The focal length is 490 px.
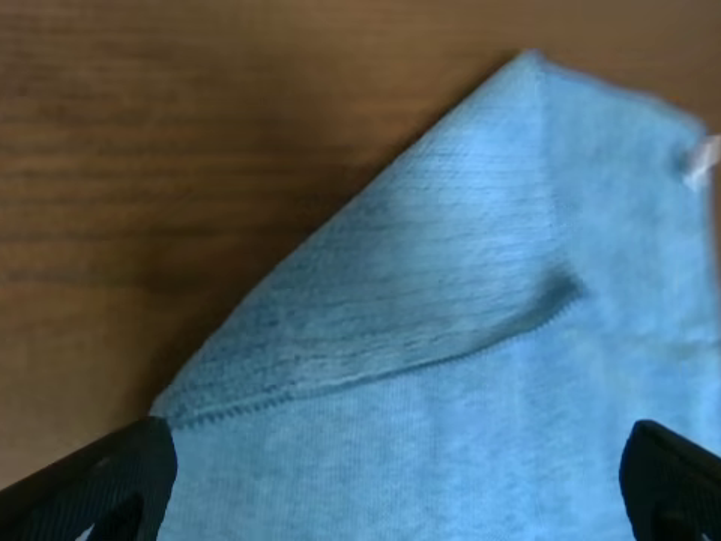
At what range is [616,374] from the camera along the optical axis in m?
0.243

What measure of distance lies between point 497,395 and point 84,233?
18.5 cm

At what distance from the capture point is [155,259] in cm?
19.6

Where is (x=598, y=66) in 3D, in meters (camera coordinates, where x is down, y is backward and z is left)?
(-0.126, -0.291, -0.147)

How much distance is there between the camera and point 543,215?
252mm

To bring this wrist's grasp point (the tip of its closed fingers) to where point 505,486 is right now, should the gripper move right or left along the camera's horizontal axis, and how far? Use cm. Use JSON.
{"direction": "right", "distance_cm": 5.9}

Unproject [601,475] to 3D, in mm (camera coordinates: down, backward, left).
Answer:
(99, -227, -117)

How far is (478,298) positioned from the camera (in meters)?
0.231

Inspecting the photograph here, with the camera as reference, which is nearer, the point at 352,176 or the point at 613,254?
the point at 352,176

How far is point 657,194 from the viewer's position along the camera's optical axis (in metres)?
0.280

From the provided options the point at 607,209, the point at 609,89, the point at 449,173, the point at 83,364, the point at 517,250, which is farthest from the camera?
the point at 609,89

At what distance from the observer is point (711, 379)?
0.851ft

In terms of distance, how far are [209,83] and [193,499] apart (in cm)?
16.9

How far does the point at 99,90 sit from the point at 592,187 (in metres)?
0.244

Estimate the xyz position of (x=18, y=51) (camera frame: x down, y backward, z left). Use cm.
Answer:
(-8.6, -19.9, 13.4)

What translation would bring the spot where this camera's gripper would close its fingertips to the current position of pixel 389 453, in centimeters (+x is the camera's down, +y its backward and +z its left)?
(4.2, -10.8, -0.7)

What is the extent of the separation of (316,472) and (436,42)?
22.0 cm

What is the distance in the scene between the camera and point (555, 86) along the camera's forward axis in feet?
0.893

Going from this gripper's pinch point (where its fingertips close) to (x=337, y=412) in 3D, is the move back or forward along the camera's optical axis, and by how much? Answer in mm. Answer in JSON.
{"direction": "forward", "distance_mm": 106}

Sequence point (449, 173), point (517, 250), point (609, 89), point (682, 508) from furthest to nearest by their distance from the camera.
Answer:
1. point (609, 89)
2. point (517, 250)
3. point (449, 173)
4. point (682, 508)

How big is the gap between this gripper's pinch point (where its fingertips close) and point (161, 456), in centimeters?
4.3

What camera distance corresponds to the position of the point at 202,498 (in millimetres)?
181

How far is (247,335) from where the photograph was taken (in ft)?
0.618

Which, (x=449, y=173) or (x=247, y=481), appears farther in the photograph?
(x=449, y=173)

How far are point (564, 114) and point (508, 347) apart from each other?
0.140 m

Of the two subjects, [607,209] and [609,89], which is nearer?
[607,209]

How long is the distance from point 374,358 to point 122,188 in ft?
0.403
